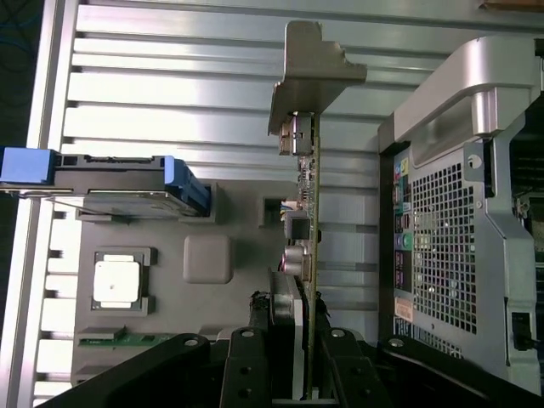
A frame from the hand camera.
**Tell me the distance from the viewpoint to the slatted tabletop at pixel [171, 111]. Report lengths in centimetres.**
36.0 centimetres

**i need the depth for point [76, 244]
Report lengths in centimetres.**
34.2 centimetres

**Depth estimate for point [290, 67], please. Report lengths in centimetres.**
10.2 centimetres

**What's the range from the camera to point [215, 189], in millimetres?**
306 millimetres

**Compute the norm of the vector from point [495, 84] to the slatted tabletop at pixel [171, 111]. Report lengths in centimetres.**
29.3 centimetres

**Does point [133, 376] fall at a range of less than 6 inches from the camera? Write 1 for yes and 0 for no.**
1

